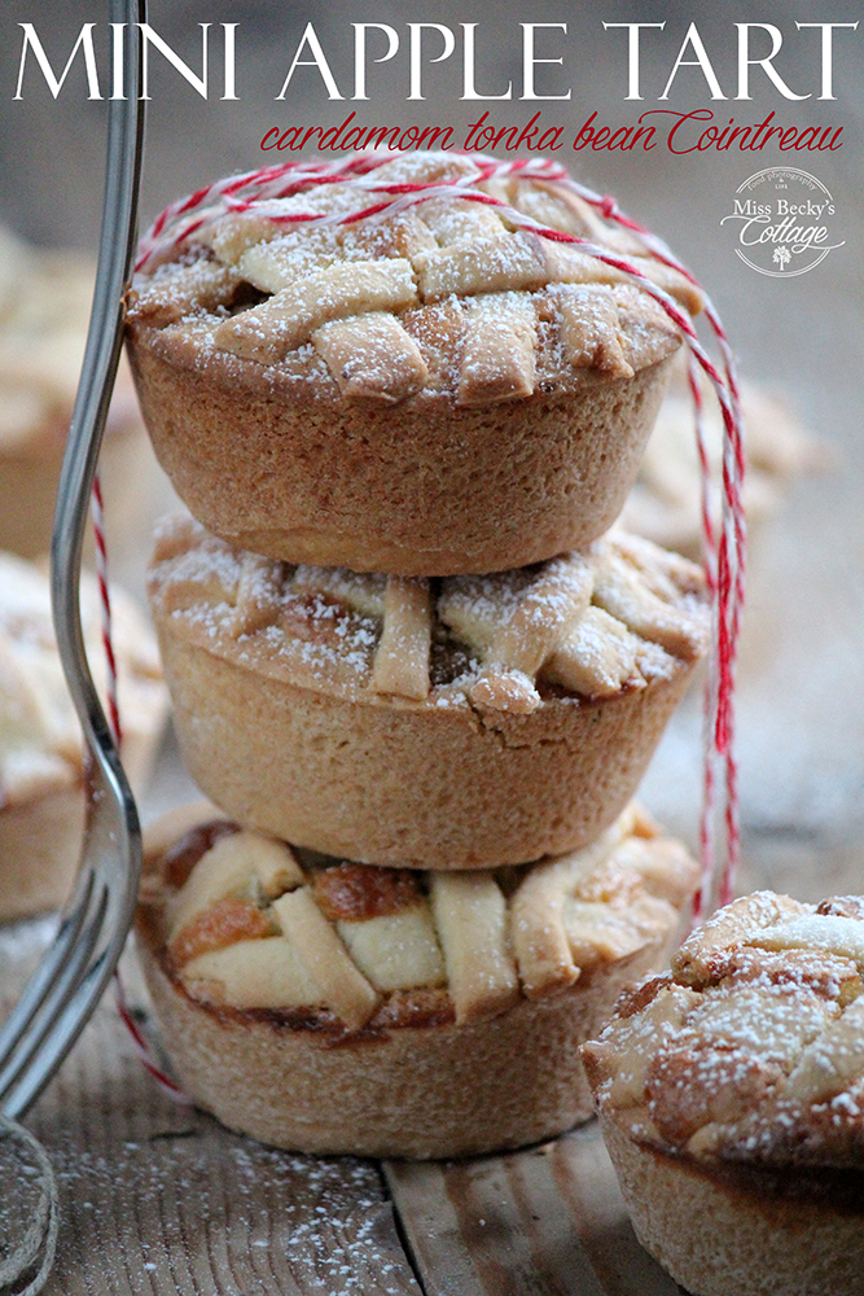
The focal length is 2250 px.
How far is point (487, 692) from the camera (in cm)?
28.9
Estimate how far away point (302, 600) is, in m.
0.301
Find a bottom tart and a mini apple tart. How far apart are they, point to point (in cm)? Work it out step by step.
Bottom tart: pixel (394, 984), depth ~ 30.4 cm
Mini apple tart: pixel (403, 371), depth ~ 27.5 cm
Gap across the image ~ 7.9 cm
Depth gap = 30.4 - 27.5 = 2.9 cm
Straight-line distance = sqrt(gap across the image**2 + depth gap**2) = sqrt(7.9**2 + 2.9**2) = 8.4 cm
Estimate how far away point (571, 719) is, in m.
0.298
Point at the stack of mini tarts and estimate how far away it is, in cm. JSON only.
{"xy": [409, 660], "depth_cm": 29.2}
